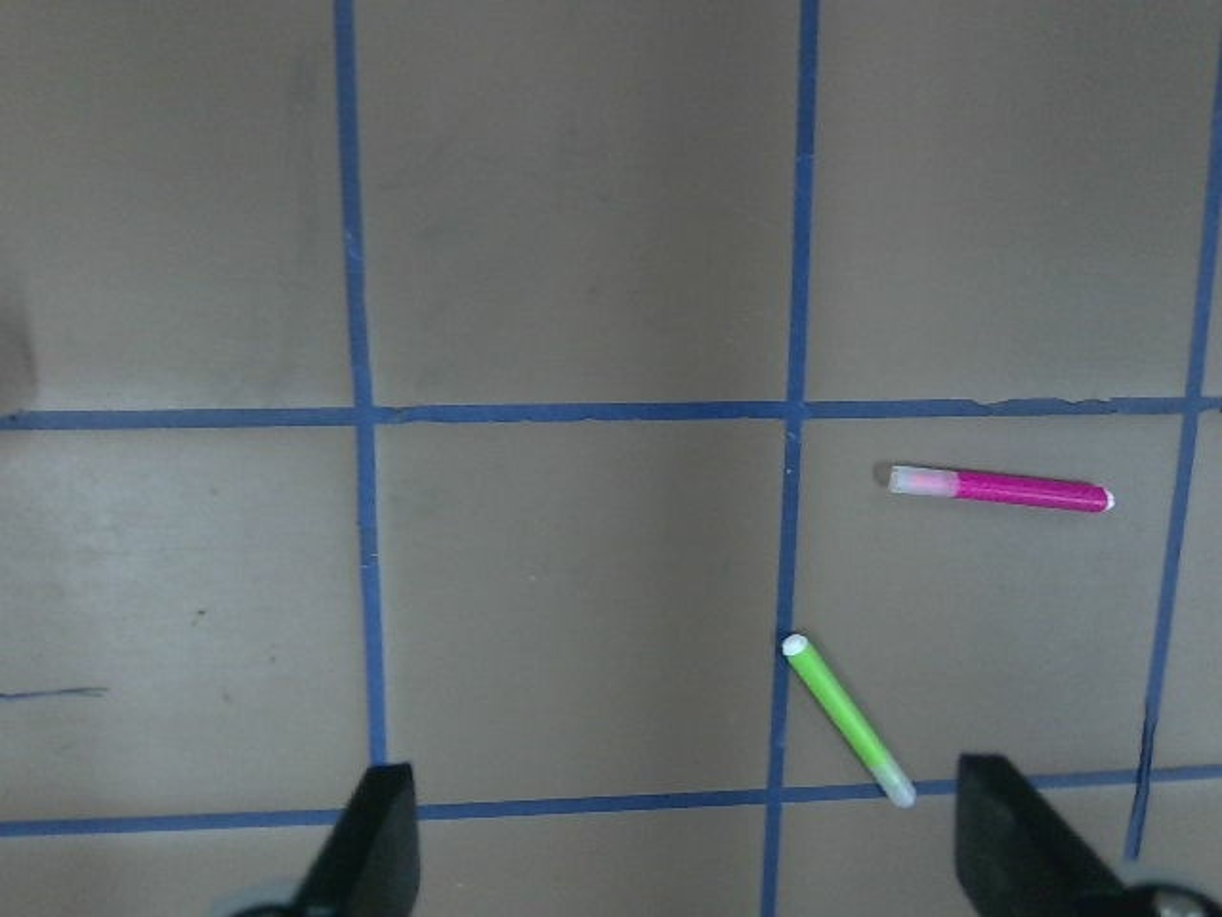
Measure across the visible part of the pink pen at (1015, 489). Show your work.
True size: about 13.7 cm
Edges: (891, 478), (1113, 499)
Apparent size = sqrt((1113 - 891)^2 + (499 - 478)^2) = 223 px
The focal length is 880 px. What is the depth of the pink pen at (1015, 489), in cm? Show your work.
Distance = focal length * true size / apparent size = 880 * 13.7 / 223 = 54.1 cm
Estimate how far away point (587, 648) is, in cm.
51.9
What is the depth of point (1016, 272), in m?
0.500
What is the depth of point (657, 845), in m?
0.547
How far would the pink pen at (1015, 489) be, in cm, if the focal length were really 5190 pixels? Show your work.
Distance = focal length * true size / apparent size = 5190 * 13.7 / 223 = 318.8 cm
